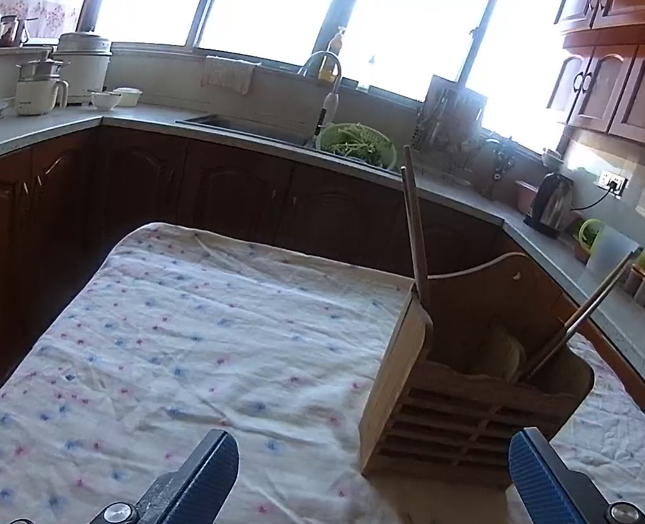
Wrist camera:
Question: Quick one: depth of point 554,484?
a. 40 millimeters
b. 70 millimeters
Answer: b

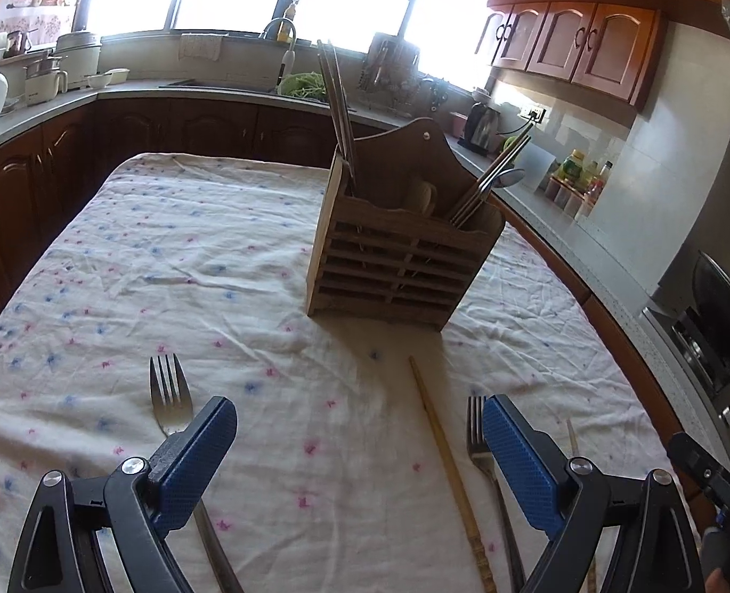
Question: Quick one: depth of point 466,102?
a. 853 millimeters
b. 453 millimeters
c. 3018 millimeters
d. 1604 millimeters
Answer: d

